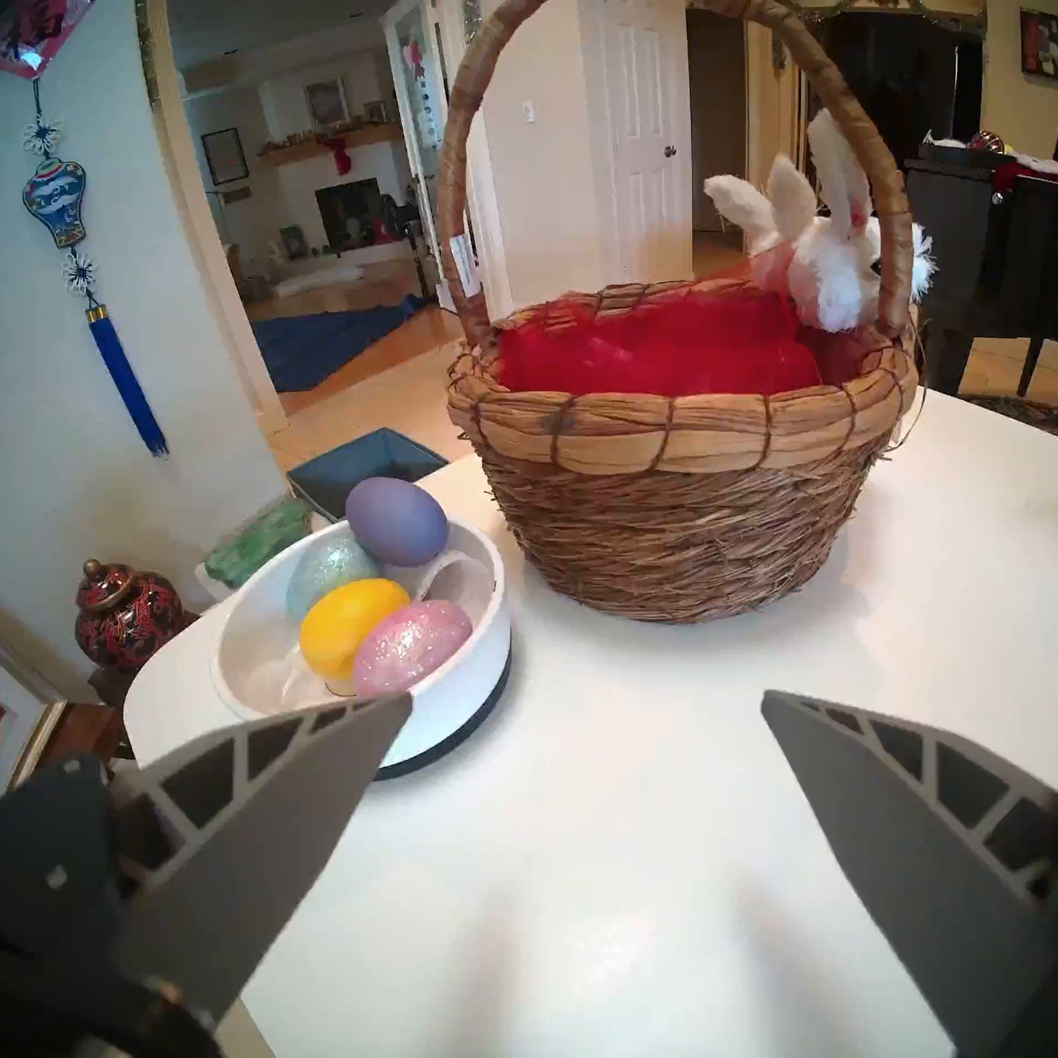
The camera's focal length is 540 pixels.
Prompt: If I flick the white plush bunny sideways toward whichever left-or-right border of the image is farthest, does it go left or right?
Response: left

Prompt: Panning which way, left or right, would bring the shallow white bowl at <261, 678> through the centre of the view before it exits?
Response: left

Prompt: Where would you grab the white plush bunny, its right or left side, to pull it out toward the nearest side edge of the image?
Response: right

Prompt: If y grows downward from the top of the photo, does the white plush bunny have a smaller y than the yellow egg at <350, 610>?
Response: yes

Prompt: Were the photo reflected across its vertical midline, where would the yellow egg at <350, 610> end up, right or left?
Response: right

